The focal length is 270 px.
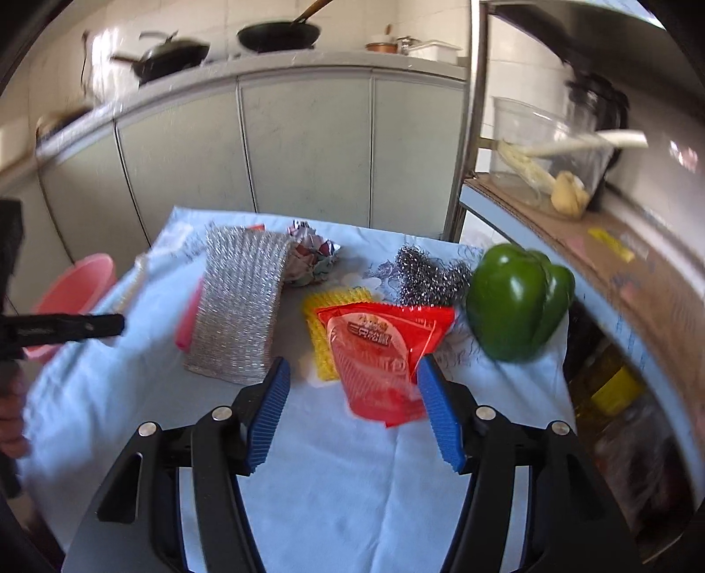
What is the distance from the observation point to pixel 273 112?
628mm

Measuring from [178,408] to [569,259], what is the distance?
1.434 ft

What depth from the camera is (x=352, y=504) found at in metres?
0.124

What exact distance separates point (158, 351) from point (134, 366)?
32 mm

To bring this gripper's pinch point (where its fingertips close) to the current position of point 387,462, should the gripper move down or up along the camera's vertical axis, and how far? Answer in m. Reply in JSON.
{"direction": "down", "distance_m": 0.071}

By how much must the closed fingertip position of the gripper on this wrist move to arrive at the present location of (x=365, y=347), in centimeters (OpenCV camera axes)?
(0.6, -0.3, 2.9)

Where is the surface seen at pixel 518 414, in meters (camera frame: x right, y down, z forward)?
(0.122, 0.091, 0.158)

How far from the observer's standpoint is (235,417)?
0.073 metres

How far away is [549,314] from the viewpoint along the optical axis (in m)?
0.152

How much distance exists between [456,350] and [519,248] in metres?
0.096

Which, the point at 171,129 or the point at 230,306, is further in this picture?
the point at 171,129

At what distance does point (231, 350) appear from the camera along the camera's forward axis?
18.4 centimetres

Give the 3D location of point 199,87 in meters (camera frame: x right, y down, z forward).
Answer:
(-0.419, -0.553, 0.493)

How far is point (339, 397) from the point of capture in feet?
0.594

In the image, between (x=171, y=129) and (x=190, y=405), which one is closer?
(x=190, y=405)

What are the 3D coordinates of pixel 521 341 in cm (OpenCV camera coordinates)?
(12.2, 3.6, 16.6)

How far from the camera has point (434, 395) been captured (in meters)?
0.094

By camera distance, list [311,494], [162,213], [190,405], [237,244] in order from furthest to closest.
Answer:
1. [162,213]
2. [237,244]
3. [190,405]
4. [311,494]

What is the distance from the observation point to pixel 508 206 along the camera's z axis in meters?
0.344

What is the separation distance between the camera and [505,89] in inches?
22.90

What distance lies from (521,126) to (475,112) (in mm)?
90

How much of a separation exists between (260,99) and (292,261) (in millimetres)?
654

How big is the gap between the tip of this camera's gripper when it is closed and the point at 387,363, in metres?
0.033

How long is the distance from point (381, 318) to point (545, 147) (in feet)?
1.480

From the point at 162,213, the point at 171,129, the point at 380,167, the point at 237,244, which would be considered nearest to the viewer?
the point at 237,244

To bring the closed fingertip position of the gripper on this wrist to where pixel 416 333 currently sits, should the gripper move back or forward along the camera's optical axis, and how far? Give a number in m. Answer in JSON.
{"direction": "forward", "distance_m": 0.039}
